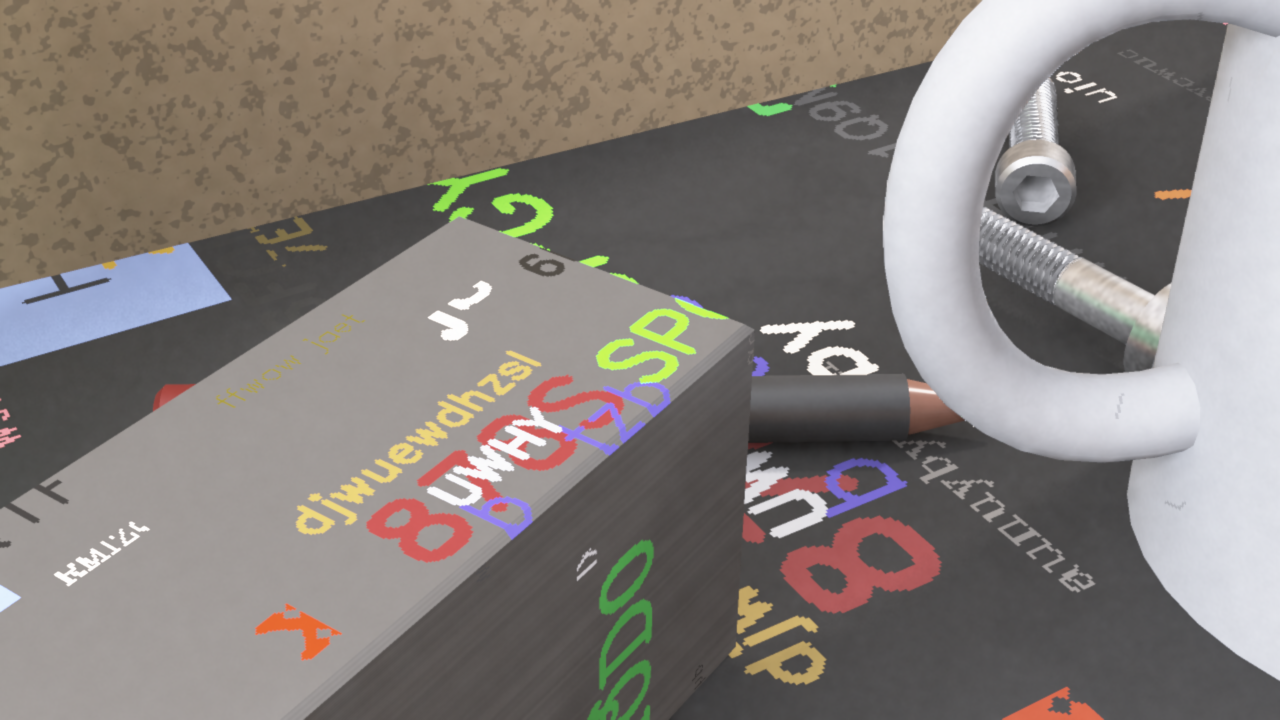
[request] whether the bolt at pixel 1036,165 is farther from the viewer than the point at 1226,483
Reply YES or NO.
[reply] YES
[request] whether the point at 891,705 is farther from the viewer than the point at 717,0
Reply YES or NO.
[reply] NO
[request] whether the point at 1167,42 is farther from the viewer than the point at 539,76
Reply YES or NO.
[reply] YES
[request] whether the point at 356,275 is farther from the viewer than the point at 953,5
Reply YES or NO.
[reply] NO
[request] how far between the bolt at pixel 1036,165 and the point at 717,0
(Unit: inches) Leave out the unit.
[reply] 2.5
